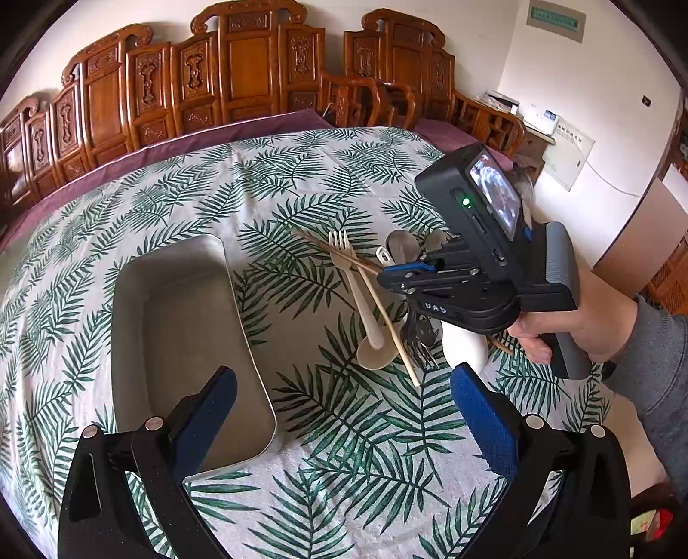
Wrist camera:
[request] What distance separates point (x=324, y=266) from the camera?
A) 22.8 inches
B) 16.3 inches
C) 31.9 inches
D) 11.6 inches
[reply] D)
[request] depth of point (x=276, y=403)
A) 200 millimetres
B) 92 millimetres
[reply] A)
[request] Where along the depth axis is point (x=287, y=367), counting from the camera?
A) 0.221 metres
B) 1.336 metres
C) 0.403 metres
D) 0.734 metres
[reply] A)
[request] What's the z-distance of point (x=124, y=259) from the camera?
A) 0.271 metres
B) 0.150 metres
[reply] A)
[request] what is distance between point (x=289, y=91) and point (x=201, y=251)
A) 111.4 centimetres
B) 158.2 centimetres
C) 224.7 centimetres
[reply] A)
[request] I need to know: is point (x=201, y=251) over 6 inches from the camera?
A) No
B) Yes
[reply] B)
